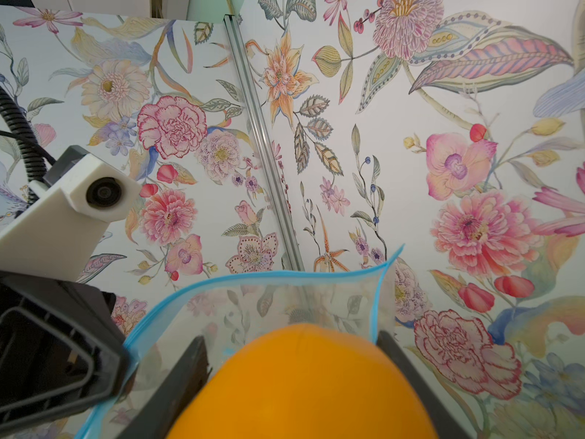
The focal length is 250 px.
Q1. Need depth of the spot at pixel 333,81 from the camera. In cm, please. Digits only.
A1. 45.6

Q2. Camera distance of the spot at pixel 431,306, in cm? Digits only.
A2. 40.4

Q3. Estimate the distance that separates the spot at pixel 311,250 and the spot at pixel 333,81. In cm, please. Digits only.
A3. 40.0

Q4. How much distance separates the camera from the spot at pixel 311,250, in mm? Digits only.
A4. 689

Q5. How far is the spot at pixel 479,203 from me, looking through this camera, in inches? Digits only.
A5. 12.0

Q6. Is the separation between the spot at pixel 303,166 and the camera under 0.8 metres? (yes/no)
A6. yes

